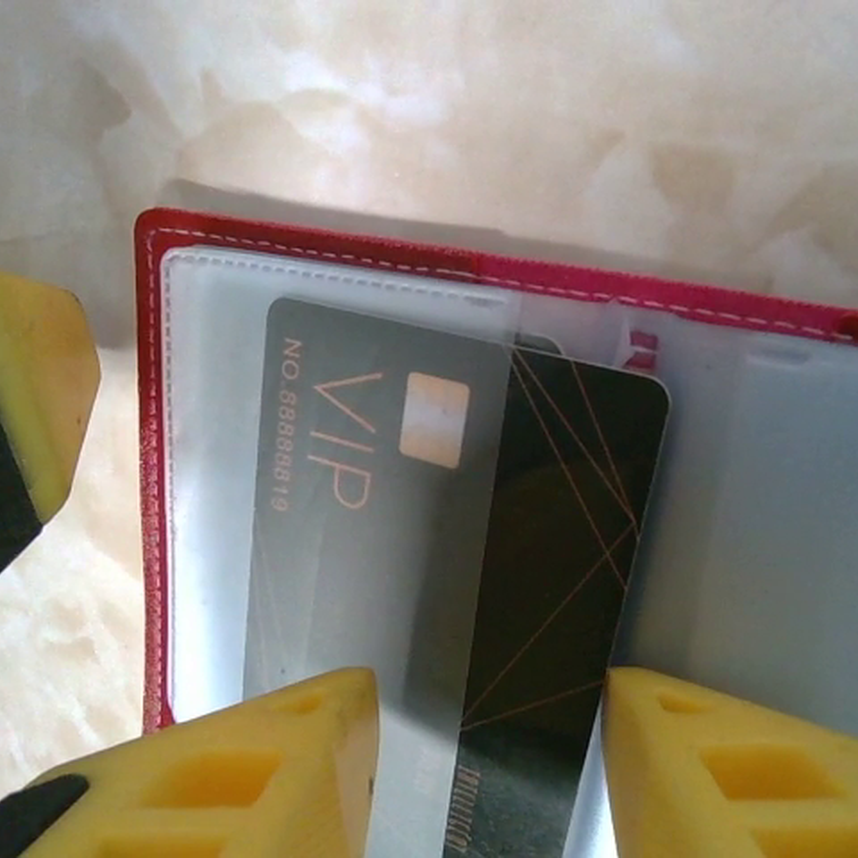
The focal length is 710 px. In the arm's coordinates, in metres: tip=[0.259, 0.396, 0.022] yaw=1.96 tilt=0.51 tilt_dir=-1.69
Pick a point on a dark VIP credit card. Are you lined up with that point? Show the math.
Dark VIP credit card: at (453, 519)
Where the gripper would land: (510, 679)
Offset right in the image ≈ -0.009 m
Offset up in the image ≈ 0.023 m
Image right, in the arm's axes = (cos(yaw), sin(yaw)) = (cos(1.96), sin(1.96)) = (-0.379, 0.925)
Image up, in the arm's axes = (-sin(yaw), cos(yaw)) = (-0.925, -0.379)
Move = offset right * image right + offset up * image up = -0.009 * (-0.379, 0.925) + 0.023 * (-0.925, -0.379) = (-0.018, -0.017) m
Target = tip + move = (0.259, 0.396) + (-0.018, -0.017) = (0.241, 0.379) m
Length of the move = sqrt((-0.018)^2 + (-0.017)^2) = 0.025 m
Lined up (within 0.02 m)? 0.025 >= 0.02, so no
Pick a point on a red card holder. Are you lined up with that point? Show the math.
Red card holder: at (453, 269)
Where the gripper would land: (510, 679)
Offset right in the image ≈ -0.009 m
Offset up in the image ≈ 0.057 m
Image right, in the arm's axes = (cos(yaw), sin(yaw)) = (cos(1.96), sin(1.96)) = (-0.379, 0.925)
Image up, in the arm's axes = (-sin(yaw), cos(yaw)) = (-0.925, -0.379)
Move = offset right * image right + offset up * image up = -0.009 * (-0.379, 0.925) + 0.057 * (-0.925, -0.379) = (-0.049, -0.030) m
Target = tip + move = (0.259, 0.396) + (-0.049, -0.030) = (0.210, 0.366) m
Length of the move = sqrt((-0.049)^2 + (-0.030)^2) = 0.057 m
Lined up (within 0.02 m)? 0.057 >= 0.02, so no
